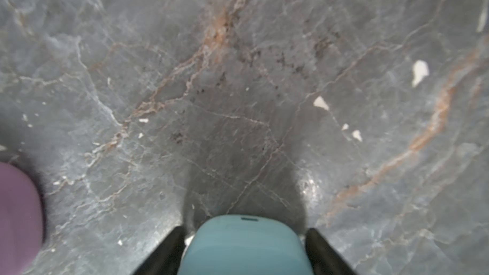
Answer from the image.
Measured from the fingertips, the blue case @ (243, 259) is 23 millimetres away.
